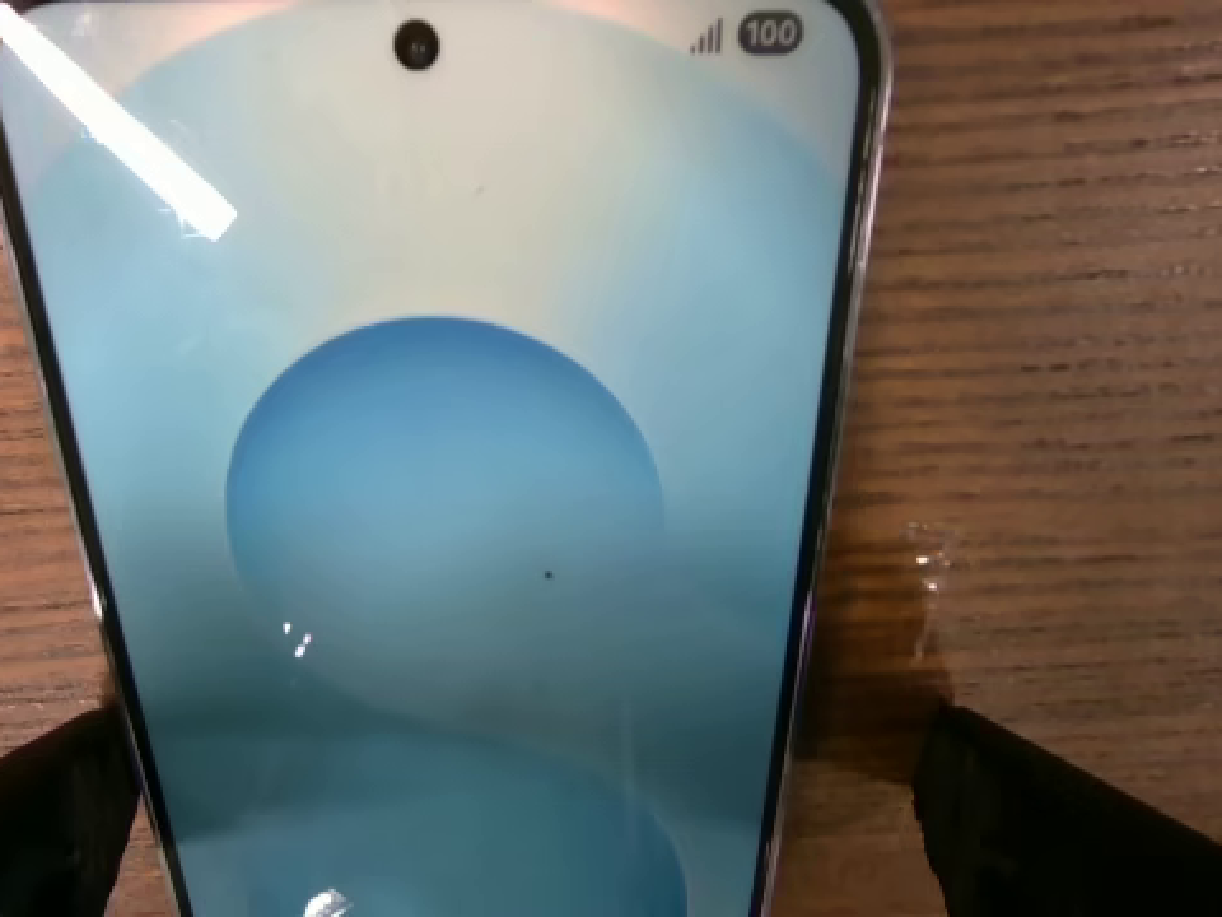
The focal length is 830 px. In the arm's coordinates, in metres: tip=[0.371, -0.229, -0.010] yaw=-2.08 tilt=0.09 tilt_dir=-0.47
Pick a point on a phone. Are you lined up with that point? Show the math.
Phone: pixel (439, 240)
Going straight down, the gripper lands at: (525, 753)
Offset right in the picture ≈ -0.007 m
Offset up in the picture ≈ 0.058 m
Picture right, in the arm's axes = (cos(yaw), sin(yaw)) = (cos(-2.08), sin(-2.08)) = (-0.487, -0.873)
Picture up, in the arm's axes = (-sin(yaw), cos(yaw)) = (0.873, -0.487)
Move = offset right * picture right + offset up * picture up = -0.007 * (-0.487, -0.873) + 0.058 * (0.873, -0.487) = (0.054, -0.022) m
Target = tip + move = (0.371, -0.229) + (0.054, -0.022) = (0.425, -0.251) m
Length of the move = sqrt(0.054^2 + (-0.022)^2) = 0.058 m
Lined up (within 0.02 m)? 0.058 >= 0.02, so no
